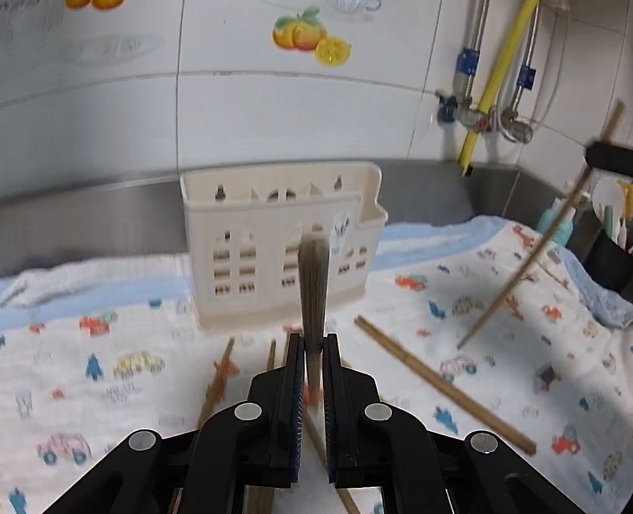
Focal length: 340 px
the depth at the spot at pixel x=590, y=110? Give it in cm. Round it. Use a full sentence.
In camera coordinates, the spot at pixel x=590, y=110 has a depth of 45 cm.
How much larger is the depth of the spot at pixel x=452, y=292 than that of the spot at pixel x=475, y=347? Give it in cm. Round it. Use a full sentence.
The spot at pixel x=452, y=292 is farther from the camera than the spot at pixel x=475, y=347 by 8 cm.
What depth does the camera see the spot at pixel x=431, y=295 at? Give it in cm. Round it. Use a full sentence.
The camera sees the spot at pixel x=431, y=295 at a depth of 42 cm.
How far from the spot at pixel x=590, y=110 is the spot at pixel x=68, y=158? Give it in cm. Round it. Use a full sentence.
The Euclidean distance from the spot at pixel x=68, y=158 to the spot at pixel x=590, y=110 measures 82 cm.
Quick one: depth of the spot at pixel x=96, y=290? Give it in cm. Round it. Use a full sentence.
From the viewpoint of this photo, the spot at pixel x=96, y=290 is 33 cm away.
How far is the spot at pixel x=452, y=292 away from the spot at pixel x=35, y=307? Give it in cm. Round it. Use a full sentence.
The segment joining the spot at pixel x=452, y=292 and the spot at pixel x=35, y=307 has a length of 52 cm.
